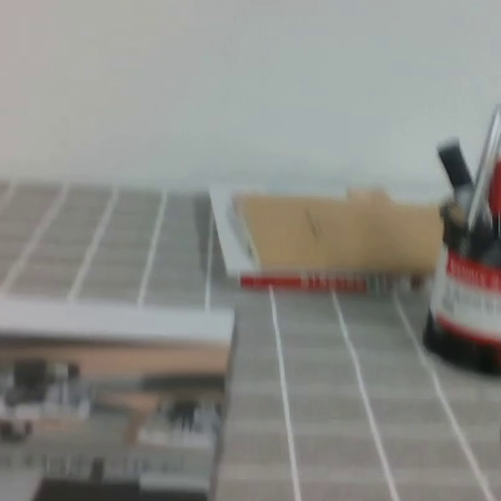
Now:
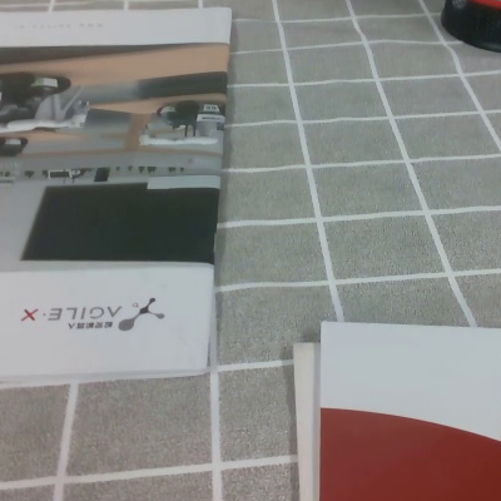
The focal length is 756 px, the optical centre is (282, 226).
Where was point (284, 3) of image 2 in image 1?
[283, 311]
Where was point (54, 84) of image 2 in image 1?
[65, 371]
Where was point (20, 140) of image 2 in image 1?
[25, 429]
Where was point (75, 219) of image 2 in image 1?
out of view
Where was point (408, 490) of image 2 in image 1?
out of view
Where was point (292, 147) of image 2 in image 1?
[281, 453]
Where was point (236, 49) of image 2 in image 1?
[235, 350]
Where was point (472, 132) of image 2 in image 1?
[451, 455]
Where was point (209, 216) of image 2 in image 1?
out of view
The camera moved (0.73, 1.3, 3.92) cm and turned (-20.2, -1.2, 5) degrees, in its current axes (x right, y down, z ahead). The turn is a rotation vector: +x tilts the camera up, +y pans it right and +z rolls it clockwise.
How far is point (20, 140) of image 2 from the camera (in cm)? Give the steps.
In image 1: (25, 429)
Lens distortion: small
Without the rotation = (25, 429) rotated by (20.2, 1.2, -5) degrees = (58, 177)
Shift in x = 58 - 20 = 38 px
Pixels from centre = 58 - 282 = -224 px
Depth = (focal length · move right - pixels from centre · move ahead) / shift = (756 · 0.73 - (-224) · 3.92) / 38 = (551.88 - (-878.08)) / 38 = 1429.96 / 38 = 37.6 cm
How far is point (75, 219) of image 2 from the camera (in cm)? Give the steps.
In image 1: out of view, so can't triangulate
Estimated depth ≈ 33.1 cm
